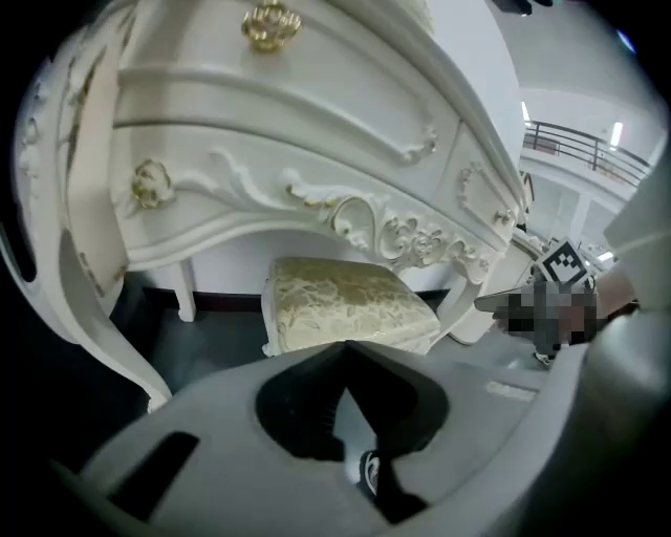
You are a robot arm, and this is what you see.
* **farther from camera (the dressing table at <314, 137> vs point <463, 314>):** point <463, 314>
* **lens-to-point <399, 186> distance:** 0.134 metres
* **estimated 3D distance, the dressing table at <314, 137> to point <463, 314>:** 0.641 metres
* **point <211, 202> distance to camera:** 0.071 metres
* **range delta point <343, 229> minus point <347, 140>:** 0.043 metres
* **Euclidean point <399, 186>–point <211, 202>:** 0.149 metres
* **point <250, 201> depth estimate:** 0.084 metres
